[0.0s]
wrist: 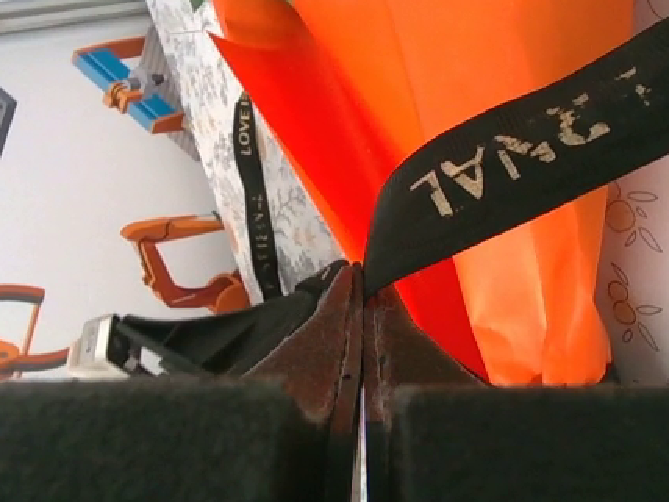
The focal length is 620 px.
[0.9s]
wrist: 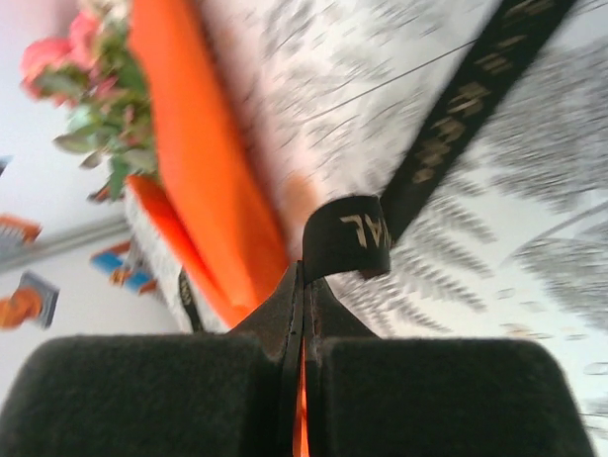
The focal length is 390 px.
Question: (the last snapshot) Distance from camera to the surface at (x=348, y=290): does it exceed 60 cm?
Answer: No

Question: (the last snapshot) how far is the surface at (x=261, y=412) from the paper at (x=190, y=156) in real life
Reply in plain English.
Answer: ~23.1 cm

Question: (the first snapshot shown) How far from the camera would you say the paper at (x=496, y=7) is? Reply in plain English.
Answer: That's 16.1 cm.

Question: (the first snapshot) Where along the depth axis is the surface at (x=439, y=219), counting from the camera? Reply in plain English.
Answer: Its depth is about 12.3 cm.

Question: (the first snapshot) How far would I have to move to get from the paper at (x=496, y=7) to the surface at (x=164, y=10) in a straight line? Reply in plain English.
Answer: roughly 59.9 cm

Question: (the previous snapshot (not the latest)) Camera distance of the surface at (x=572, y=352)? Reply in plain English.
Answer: Approximately 17.6 cm.

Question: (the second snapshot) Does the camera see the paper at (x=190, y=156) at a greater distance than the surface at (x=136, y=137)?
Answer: No

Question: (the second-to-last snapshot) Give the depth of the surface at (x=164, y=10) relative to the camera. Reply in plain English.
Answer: The camera is 67.5 cm from the surface at (x=164, y=10).

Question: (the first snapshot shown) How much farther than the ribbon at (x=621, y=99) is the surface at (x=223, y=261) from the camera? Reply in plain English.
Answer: Something like 69.1 cm.

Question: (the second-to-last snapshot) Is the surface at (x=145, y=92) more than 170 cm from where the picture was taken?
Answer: No

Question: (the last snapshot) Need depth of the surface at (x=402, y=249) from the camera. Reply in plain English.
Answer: The surface at (x=402, y=249) sits about 21.4 cm away.

